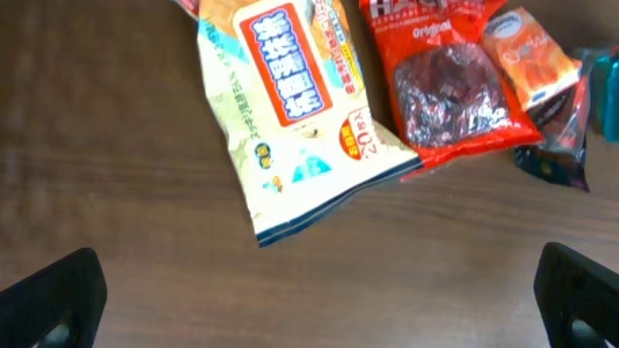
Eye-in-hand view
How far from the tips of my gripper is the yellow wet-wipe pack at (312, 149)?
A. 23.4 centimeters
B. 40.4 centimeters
A. 23.4 centimeters
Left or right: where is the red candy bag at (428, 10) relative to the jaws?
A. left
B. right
B. right
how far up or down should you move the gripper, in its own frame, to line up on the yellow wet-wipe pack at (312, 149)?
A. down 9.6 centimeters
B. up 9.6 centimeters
A. down 9.6 centimeters
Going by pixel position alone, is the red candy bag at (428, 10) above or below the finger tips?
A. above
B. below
A. above
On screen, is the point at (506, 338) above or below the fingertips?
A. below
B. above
A. below
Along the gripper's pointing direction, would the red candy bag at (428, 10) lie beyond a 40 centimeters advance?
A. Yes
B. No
B. No
